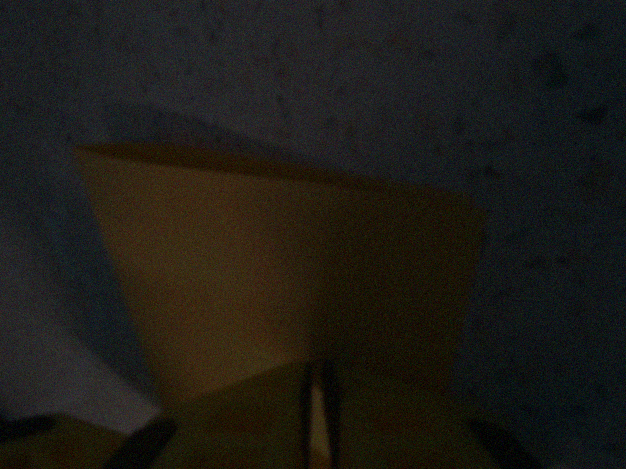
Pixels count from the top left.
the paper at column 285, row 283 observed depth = 3.4 inches
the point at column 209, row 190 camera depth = 3.4 inches
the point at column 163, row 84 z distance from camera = 3.5 inches
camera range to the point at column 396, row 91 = 2.4 inches
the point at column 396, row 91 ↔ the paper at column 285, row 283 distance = 1.8 inches
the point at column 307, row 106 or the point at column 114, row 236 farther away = the point at column 114, row 236
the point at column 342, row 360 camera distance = 3.4 inches
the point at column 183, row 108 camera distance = 3.5 inches
